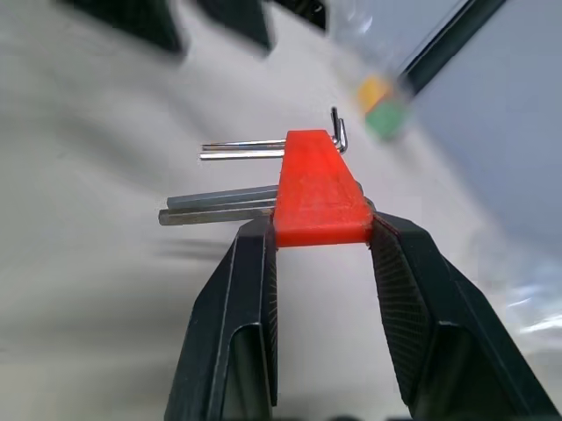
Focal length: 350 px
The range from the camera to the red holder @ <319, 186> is 0.10 m.
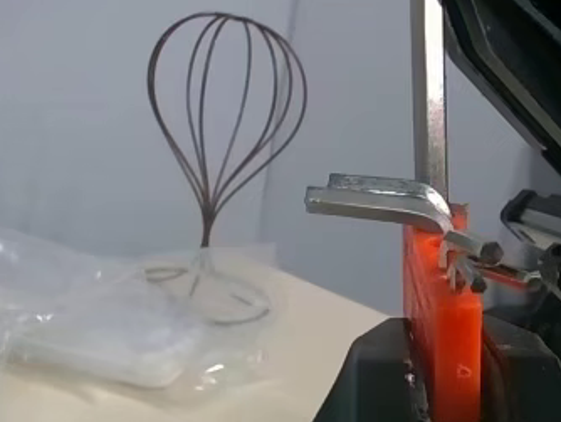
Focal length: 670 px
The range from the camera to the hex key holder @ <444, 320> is 0.08 m.
